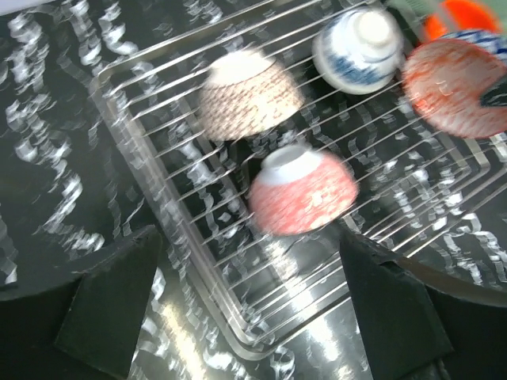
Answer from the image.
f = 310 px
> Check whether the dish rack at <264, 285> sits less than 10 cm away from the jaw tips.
Nope
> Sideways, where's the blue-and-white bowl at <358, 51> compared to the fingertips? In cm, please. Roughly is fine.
Something like 13 cm right.
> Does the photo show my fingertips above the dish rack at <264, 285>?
Yep.
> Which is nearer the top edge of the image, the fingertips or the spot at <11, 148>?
The spot at <11, 148> is nearer the top of the image than the fingertips.
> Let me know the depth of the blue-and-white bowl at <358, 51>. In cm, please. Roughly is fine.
The depth is 39 cm.
